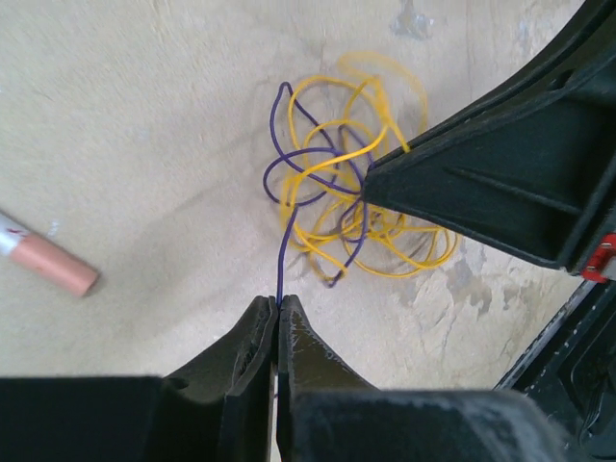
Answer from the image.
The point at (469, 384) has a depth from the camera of 0.284 metres.
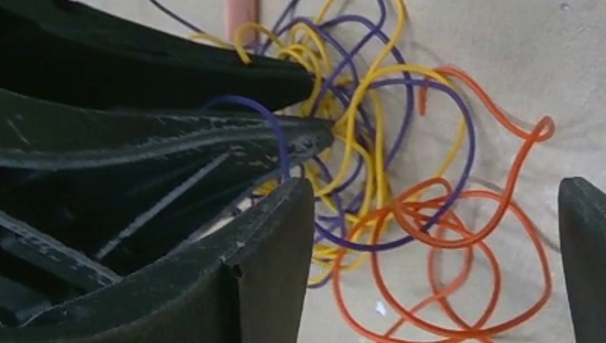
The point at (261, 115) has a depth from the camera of 0.214 metres.
